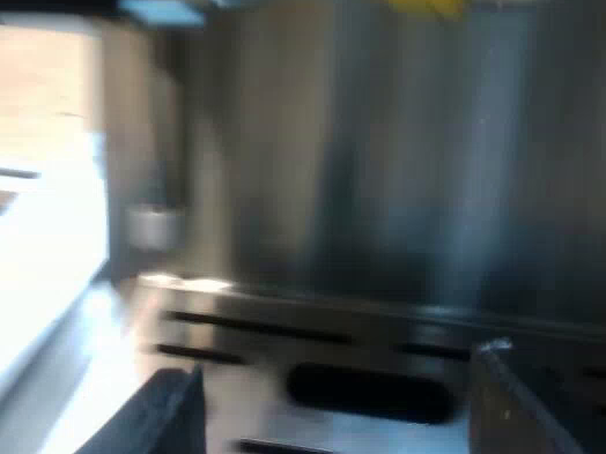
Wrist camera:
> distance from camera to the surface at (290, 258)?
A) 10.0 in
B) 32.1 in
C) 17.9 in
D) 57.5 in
A)
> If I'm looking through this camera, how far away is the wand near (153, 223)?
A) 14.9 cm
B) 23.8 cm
B)
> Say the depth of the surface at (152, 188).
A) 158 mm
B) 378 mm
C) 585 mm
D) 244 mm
D)
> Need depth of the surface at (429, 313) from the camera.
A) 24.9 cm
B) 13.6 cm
A)
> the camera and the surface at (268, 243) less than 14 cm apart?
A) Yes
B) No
B)
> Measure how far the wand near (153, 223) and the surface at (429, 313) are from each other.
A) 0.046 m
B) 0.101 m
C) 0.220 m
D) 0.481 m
B)
